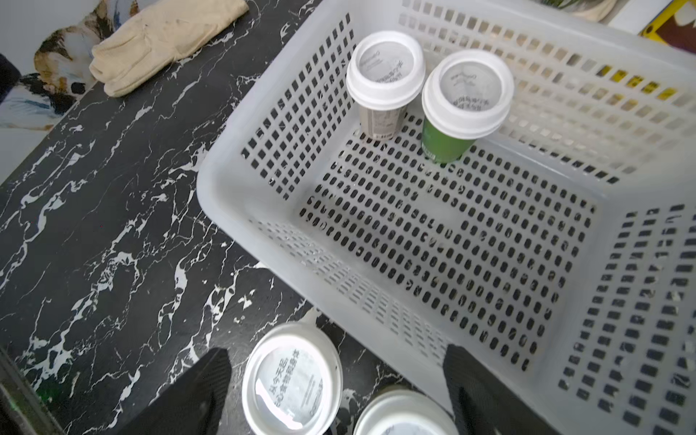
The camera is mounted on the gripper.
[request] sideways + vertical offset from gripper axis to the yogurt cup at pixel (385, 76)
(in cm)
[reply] right 4.2 / up 9.8
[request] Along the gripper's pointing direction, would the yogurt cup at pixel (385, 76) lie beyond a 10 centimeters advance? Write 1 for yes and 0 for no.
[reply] 1
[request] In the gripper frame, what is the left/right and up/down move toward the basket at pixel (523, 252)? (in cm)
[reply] right 18.0 / down 4.5
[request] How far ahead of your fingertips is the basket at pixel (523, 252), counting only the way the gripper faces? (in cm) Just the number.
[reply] 13.8
